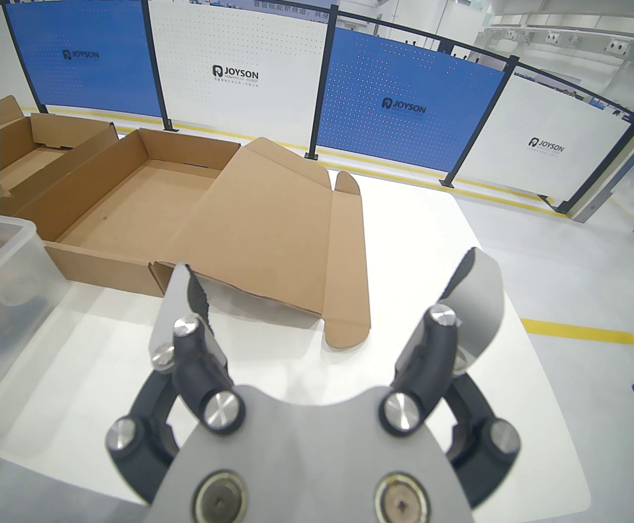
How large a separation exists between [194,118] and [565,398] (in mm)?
3504

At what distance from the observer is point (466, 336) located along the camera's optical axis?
0.08m

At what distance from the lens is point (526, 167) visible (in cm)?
229.2

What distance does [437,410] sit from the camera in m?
0.25

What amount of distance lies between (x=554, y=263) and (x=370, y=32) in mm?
2402

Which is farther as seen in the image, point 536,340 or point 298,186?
point 536,340

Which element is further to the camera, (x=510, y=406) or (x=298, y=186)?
(x=298, y=186)

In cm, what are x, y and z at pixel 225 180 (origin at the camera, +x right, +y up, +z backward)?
(-14.5, 11.5, -37.8)

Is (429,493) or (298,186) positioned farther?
(298,186)

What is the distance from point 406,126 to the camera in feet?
7.21

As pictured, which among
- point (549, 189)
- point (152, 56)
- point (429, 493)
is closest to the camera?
point (429, 493)

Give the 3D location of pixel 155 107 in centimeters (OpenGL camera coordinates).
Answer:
(-162.2, 146.4, -229.4)

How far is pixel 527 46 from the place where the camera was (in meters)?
2.41

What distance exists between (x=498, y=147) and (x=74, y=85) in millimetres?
4306

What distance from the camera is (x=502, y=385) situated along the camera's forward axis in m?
0.28

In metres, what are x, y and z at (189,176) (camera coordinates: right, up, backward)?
(-0.258, 0.155, -0.477)

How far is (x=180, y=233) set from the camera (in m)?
0.28

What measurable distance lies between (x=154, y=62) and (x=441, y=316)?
117.53 inches

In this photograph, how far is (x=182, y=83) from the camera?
83.30 inches

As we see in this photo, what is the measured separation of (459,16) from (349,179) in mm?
3257

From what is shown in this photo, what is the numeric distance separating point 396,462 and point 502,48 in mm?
3958

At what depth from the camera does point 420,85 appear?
195.1cm

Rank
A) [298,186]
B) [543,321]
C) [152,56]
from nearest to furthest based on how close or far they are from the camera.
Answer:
[298,186], [543,321], [152,56]
